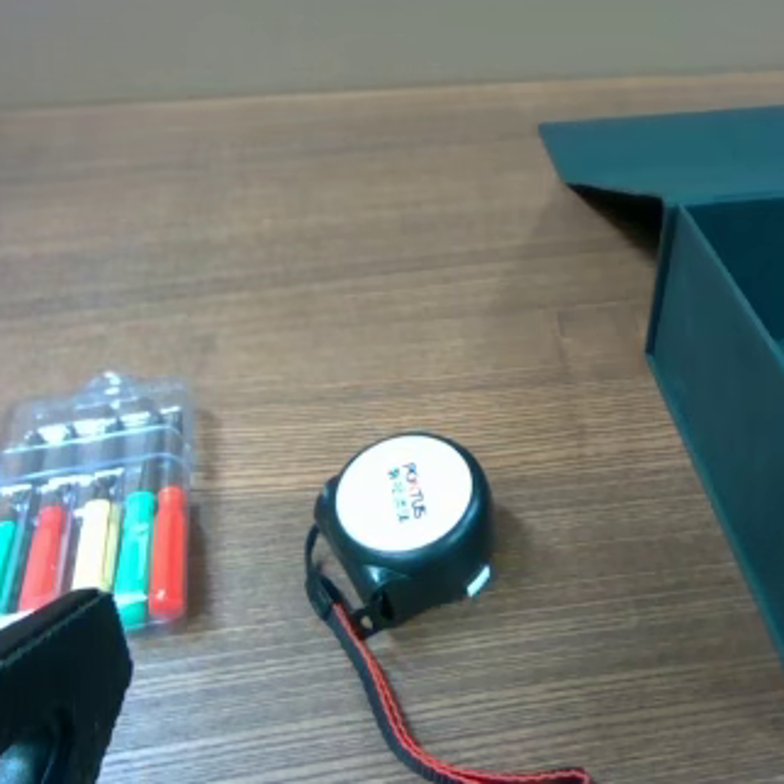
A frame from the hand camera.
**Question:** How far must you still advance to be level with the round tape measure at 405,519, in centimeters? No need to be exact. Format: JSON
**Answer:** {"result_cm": 13}

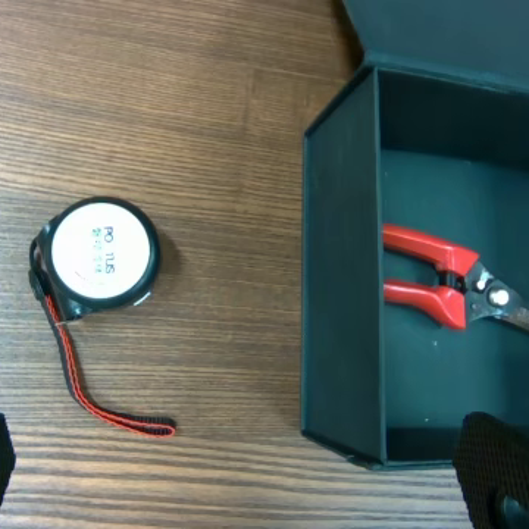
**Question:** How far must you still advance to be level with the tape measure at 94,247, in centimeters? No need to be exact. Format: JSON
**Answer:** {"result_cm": 13}

